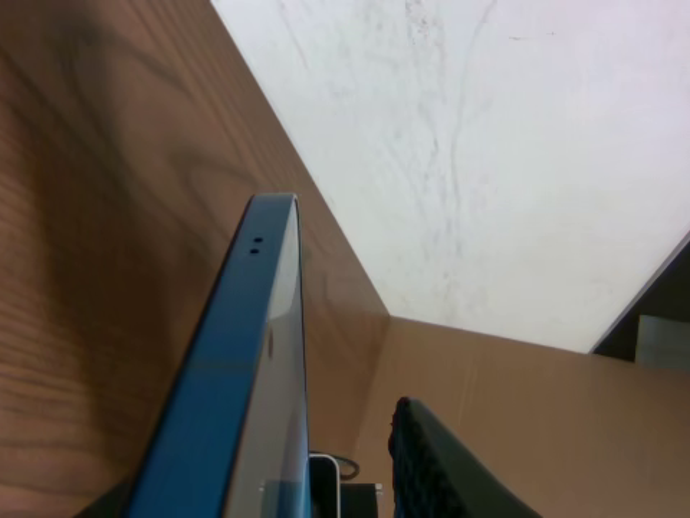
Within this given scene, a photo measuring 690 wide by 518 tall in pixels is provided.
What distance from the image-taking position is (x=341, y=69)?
35.5 centimetres

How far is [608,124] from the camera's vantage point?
13.15 inches

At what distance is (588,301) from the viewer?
0.63 metres

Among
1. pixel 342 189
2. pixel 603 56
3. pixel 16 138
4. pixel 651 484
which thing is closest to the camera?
pixel 16 138

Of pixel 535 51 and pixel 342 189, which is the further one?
pixel 342 189

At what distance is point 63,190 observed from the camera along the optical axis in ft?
0.79

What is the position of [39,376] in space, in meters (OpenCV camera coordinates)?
(-0.167, 0.064, 0.244)

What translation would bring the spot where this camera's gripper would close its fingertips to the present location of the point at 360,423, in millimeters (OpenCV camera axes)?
(34, 276, 785)

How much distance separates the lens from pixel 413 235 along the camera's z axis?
590mm

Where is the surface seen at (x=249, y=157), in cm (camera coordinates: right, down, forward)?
(-8.3, -8.8, 40.1)

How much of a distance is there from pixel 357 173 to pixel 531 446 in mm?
577

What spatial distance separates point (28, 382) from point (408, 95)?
314 millimetres

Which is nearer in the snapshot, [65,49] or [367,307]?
[65,49]

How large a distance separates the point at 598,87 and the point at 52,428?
393 mm

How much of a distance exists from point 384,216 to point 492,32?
0.29m

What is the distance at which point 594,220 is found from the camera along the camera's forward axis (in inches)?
17.65

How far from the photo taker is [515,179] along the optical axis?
1.384ft

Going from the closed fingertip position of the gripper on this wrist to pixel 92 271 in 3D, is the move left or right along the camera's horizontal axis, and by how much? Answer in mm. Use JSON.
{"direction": "left", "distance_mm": 142}

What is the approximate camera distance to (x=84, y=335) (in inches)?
10.52

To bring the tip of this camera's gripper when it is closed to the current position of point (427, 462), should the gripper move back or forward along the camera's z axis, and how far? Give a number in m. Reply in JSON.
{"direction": "back", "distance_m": 0.019}

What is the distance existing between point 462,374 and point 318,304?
1.296 feet

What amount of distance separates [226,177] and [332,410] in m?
0.47

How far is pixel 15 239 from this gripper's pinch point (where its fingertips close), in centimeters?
20.4

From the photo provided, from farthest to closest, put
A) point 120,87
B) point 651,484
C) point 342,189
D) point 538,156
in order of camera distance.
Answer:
point 651,484, point 342,189, point 538,156, point 120,87

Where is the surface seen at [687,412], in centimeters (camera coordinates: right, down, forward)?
(52.2, 23.4, 73.9)

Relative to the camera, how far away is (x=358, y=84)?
36.4 cm

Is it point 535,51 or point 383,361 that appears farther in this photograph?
point 383,361
